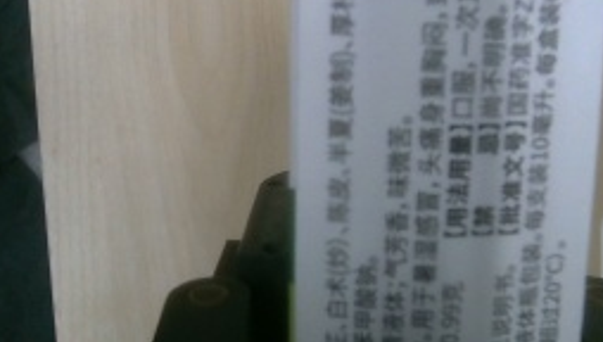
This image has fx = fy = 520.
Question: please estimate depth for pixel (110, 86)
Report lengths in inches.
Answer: I'd say 7.4 in.

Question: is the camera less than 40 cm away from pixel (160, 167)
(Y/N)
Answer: Y.

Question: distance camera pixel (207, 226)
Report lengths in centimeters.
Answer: About 19.3 cm from the camera.

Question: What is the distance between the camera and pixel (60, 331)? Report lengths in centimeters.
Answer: The depth is 19.8 cm.

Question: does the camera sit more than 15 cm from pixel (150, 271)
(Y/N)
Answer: Y.

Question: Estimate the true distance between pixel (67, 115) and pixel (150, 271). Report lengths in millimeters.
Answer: Roughly 64 mm in a straight line.

